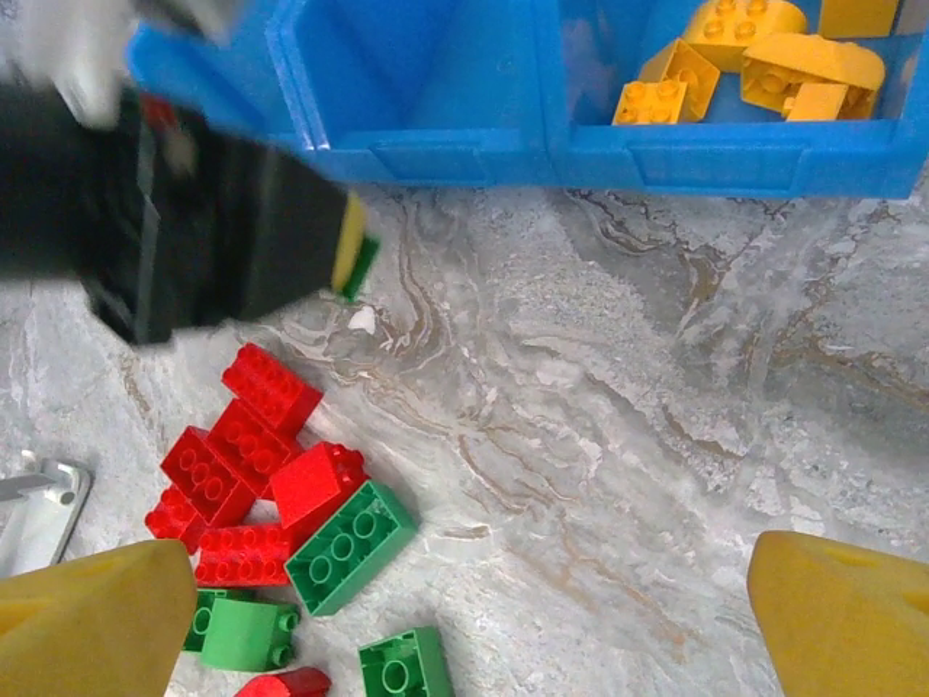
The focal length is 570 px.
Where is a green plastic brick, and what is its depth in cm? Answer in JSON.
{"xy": [369, 530], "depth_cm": 28.9}
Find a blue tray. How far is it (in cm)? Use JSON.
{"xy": [427, 93], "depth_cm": 40.8}
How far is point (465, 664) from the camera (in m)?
0.258
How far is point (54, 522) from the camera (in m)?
0.394
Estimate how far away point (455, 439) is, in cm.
30.3
